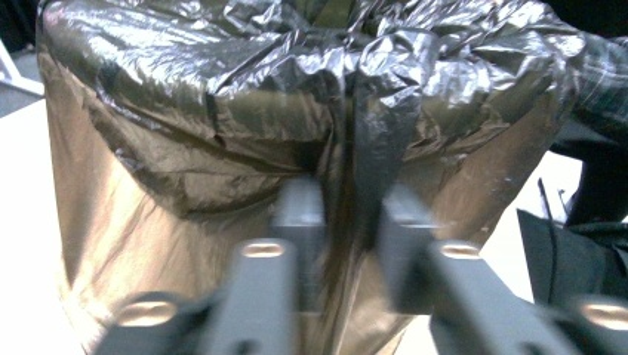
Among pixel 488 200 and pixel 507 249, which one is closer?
pixel 488 200

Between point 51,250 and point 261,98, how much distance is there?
283 millimetres

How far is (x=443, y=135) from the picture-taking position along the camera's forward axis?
9.0 cm

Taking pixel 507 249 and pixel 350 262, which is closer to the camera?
pixel 350 262

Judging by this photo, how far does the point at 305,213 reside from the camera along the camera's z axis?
0.080 metres

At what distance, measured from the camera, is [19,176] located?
321mm

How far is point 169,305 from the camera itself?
5.6cm

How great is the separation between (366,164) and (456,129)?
2.9 centimetres

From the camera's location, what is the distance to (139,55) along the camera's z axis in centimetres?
9.3

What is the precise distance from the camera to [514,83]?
9.4 cm

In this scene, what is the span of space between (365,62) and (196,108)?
0.047m

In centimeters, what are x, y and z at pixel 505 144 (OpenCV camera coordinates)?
(6.2, -1.1, 10.3)

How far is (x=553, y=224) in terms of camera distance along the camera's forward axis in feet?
1.529

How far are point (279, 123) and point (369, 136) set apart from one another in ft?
0.079

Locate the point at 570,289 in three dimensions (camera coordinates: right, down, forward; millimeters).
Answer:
(314, 136, 389)

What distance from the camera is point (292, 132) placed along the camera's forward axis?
0.284 feet

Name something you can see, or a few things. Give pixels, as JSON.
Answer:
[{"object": "film", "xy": [348, 215]}]

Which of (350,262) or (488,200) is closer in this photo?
(350,262)
